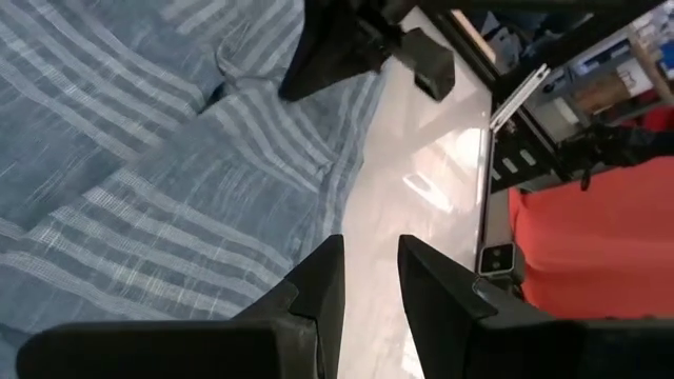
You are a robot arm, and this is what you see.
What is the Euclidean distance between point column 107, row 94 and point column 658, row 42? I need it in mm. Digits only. 4738
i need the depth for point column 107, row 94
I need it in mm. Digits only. 219
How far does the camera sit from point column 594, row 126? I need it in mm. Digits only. 716
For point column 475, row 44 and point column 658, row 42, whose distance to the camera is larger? point column 658, row 42
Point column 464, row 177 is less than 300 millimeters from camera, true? No
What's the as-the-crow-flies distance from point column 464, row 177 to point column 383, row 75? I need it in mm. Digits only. 189
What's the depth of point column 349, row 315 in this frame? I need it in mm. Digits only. 283
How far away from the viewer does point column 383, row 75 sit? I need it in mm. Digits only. 456
